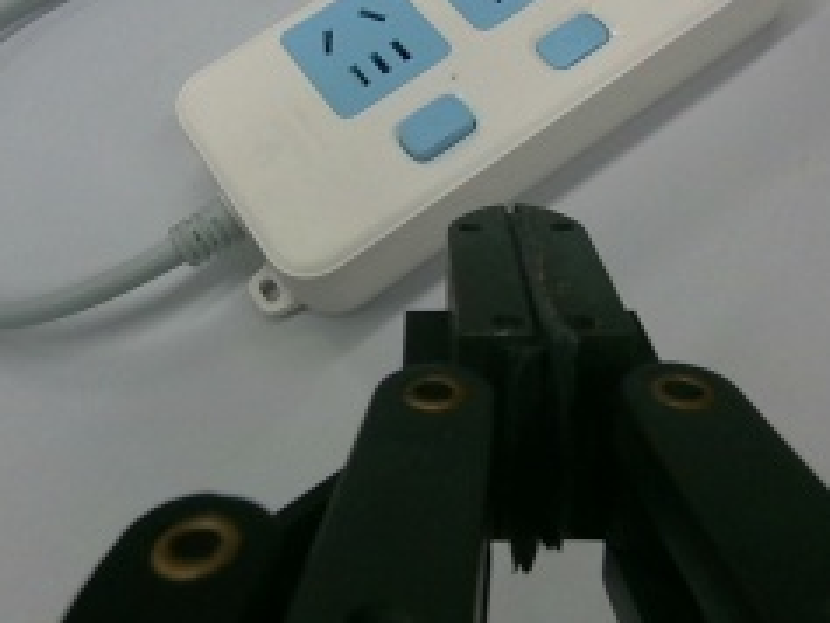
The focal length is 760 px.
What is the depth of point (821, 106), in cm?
21.4
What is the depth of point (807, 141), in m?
0.21
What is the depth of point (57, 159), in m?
0.23
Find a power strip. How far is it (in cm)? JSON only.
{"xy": [379, 120], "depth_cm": 18.7}
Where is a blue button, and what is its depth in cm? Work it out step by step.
Location: (439, 124)
Opposite edges: (403, 149), (467, 106)
Size in pixels = √((467 - 403)² + (149 - 106)²) = 77 px
Physical size ≈ 1.9 cm
Depth = focal length · physical size / size in pixels = 760 · 1.9 / 77 = 18.8 cm
